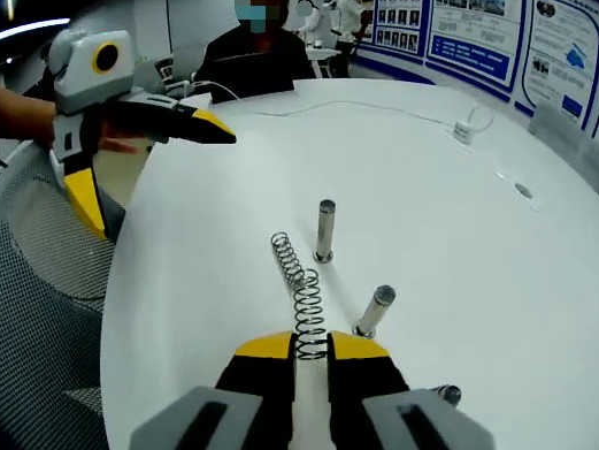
does the held spring located at (307, 320) sit further than 400 millimeters away from the lens
[A] No
[B] Yes
A
distance camera the spot at (179, 85)
[A] 1011 millimeters
[B] 524 millimeters
[C] 272 millimeters
[D] 1952 millimeters
D
How far is it from the held spring located at (307, 320) over to the spot at (221, 243)?
[A] 51 millimeters
[B] 109 millimeters
[C] 23 millimeters
B
For this image, determine the depth of the spot at (321, 285).
[A] 189 millimeters
[B] 95 millimeters
A
Distance from camera to the spot at (376, 39) minus distance to the spot at (427, 340): what is it?
[A] 4624 millimeters
[B] 1420 millimeters
[C] 787 millimeters
[D] 2563 millimeters
D
i need the depth for the spot at (411, 294)
[A] 179 millimeters
[B] 123 millimeters
A
Work out whether the spot at (221, 243) or the spot at (207, 309) is the more distant one.
[A] the spot at (207, 309)
[B] the spot at (221, 243)
B
How far would I have to move to get from the spot at (376, 39) to the spot at (321, 285) in a straight line?
[A] 3942 millimeters
[B] 2615 millimeters
A
